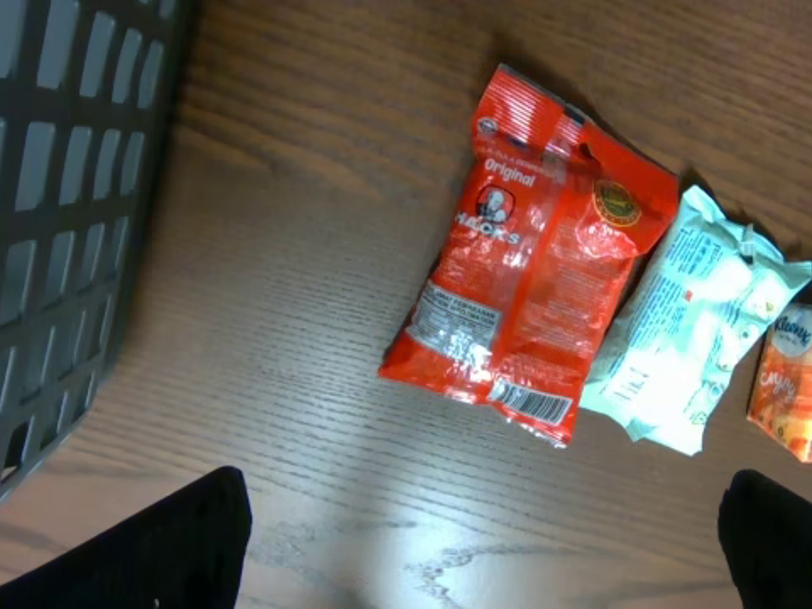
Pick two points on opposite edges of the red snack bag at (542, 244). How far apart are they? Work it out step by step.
Actual size ≈ 15.0 cm
Edges: (481, 404), (589, 123)
Apparent size = √((589 - 481)² + (404 - 123)²) = 301 px
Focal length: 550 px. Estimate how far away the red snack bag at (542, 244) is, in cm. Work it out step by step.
Distance from the camera = focal length · actual size / apparent size = 550 · 15.0 / 301 = 27.4 cm
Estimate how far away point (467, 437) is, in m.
0.318
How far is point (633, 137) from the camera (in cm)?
28.8
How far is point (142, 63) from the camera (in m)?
0.208
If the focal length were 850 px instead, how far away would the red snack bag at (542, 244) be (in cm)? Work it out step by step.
Distance from the camera = focal length · actual size / apparent size = 850 · 15.0 / 301 = 42.4 cm
